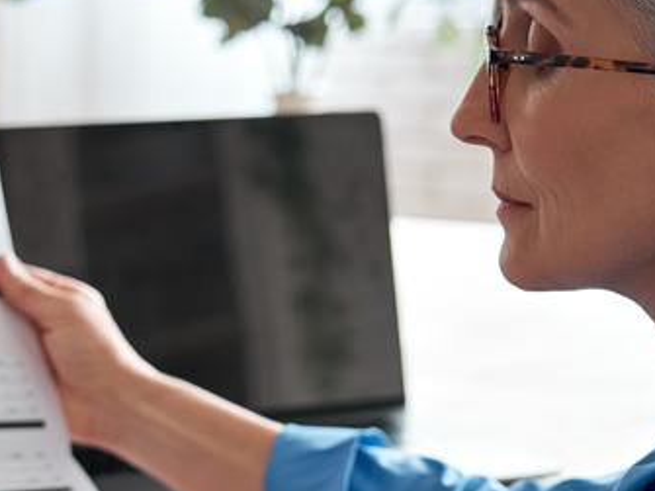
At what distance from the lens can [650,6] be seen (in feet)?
3.01

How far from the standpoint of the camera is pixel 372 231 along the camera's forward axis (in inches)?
62.6

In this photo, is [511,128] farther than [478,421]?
No

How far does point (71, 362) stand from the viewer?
129 centimetres

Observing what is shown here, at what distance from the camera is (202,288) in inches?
59.2

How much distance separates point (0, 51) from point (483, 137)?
284 cm

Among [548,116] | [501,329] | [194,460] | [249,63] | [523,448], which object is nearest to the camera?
[548,116]

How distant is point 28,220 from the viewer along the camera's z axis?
1423 mm

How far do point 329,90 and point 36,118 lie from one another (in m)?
0.68

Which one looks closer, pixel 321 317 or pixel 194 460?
pixel 194 460

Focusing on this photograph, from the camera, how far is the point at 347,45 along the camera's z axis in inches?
149

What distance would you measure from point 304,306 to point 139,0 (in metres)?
2.25

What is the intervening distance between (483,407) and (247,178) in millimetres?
332

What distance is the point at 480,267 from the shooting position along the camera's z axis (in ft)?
7.66

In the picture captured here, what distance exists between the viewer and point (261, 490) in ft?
4.08

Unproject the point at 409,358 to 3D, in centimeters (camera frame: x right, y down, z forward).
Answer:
(9, 13, 184)

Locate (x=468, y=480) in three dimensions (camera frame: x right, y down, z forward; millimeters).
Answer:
(105, 177, 1257)

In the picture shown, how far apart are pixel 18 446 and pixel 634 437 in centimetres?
63

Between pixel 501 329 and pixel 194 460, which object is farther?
pixel 501 329

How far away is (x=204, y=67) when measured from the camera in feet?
11.9

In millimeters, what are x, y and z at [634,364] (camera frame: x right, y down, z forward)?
(337, 132, 1859)

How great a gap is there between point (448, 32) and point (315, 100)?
14.0 inches

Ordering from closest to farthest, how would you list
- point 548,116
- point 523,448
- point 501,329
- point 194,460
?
point 548,116
point 194,460
point 523,448
point 501,329
